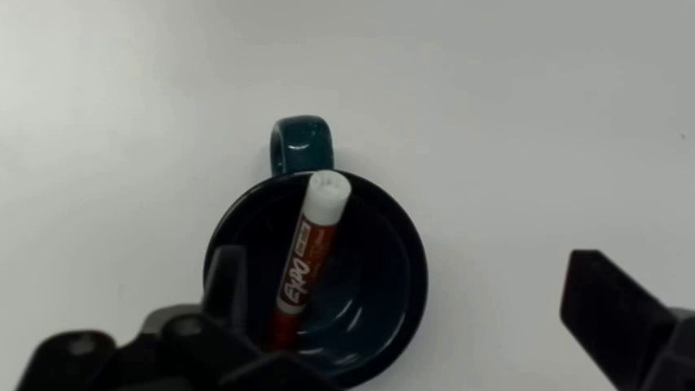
* **distance point 471,287 to the marker located at 306,257:** 14.4 centimeters.
* **camera-to-point 247,350 distance:** 10.5 centimeters.
* **distance between point 680,390 and point 27,277:** 32.9 centimeters.
* **point 247,350 to point 167,41 straight line:** 28.8 centimeters.
* **the marker located at 306,257 z-depth:** 28.3 centimeters.
